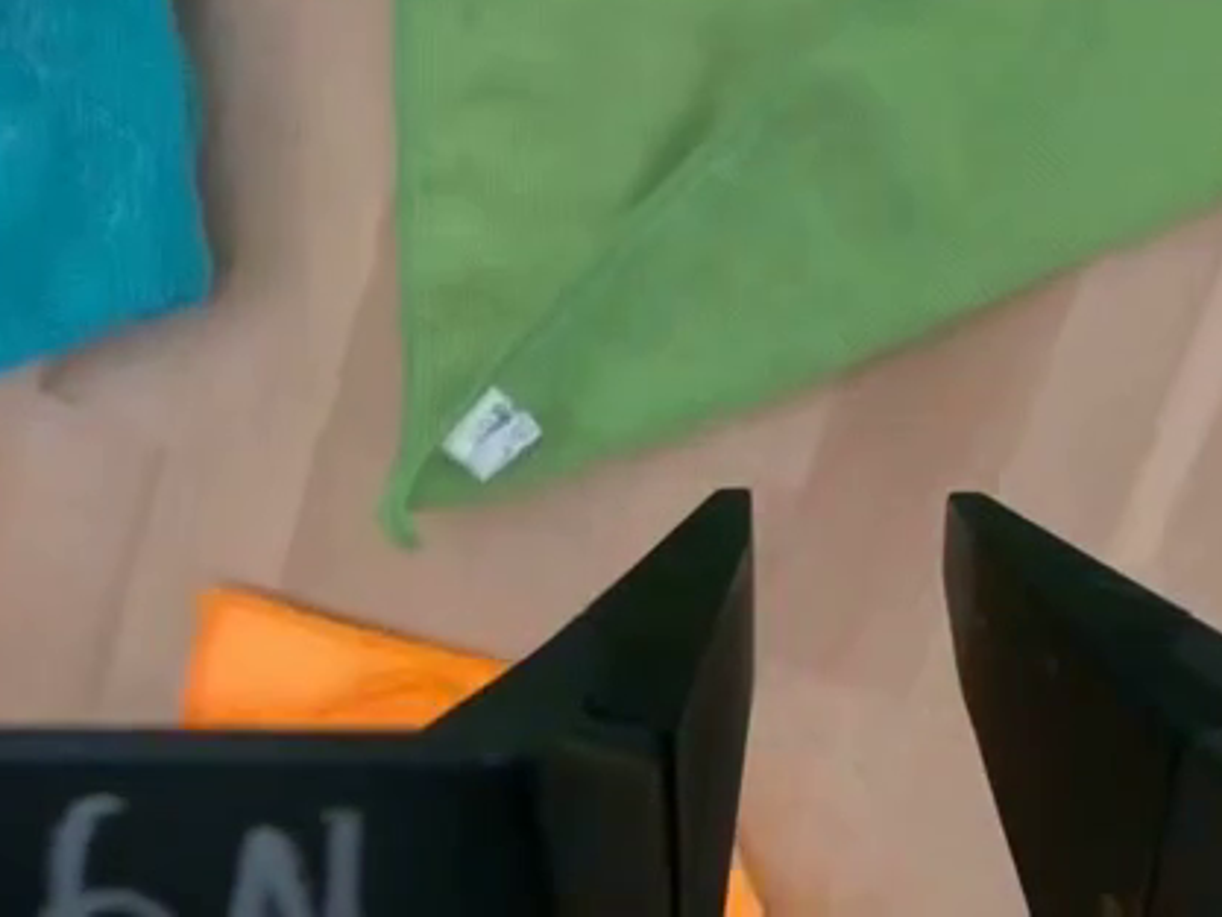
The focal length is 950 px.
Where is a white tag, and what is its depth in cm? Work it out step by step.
Location: (496, 432)
Edges: (465, 466), (516, 409)
Span in the image = √((516 − 465)² + (466 − 409)²) = 76 px
Physical span ≈ 2.3 cm
Distance from the camera = focal length × physical span / span in the image = 950 × 2.3 / 76 = 28.8 cm
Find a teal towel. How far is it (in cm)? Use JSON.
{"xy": [1, 238], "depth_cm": 24.9}
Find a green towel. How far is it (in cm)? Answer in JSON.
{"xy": [810, 95], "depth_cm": 24.6}
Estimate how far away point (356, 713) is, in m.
0.276
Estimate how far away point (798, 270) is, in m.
0.250
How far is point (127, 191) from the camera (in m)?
0.251
